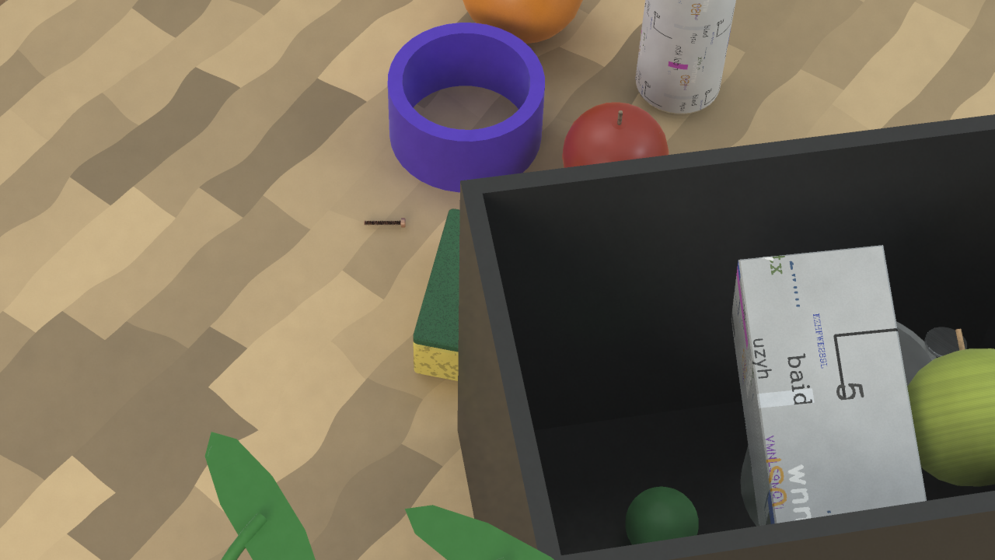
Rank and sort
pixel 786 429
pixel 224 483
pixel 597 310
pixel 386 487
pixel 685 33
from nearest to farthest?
pixel 224 483 → pixel 786 429 → pixel 597 310 → pixel 386 487 → pixel 685 33

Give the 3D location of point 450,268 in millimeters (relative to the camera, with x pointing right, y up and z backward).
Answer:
(-26, 6, -1034)

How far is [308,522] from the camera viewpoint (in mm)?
981

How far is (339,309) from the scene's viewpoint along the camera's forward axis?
3.479 ft

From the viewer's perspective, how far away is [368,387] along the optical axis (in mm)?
1030

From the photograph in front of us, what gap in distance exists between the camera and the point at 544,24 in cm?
114.2

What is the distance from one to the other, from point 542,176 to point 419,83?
316 millimetres

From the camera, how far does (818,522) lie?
2.429ft

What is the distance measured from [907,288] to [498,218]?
0.794ft

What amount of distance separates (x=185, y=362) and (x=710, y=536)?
0.401 metres

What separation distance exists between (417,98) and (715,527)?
0.337 meters

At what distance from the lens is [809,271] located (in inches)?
32.98

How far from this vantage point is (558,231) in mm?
866

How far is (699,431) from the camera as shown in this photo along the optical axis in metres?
1.016

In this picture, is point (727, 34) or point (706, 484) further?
point (727, 34)

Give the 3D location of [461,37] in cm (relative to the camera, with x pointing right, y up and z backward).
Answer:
(-2.2, 14.7, -112.4)

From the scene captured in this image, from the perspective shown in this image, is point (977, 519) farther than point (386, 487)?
No
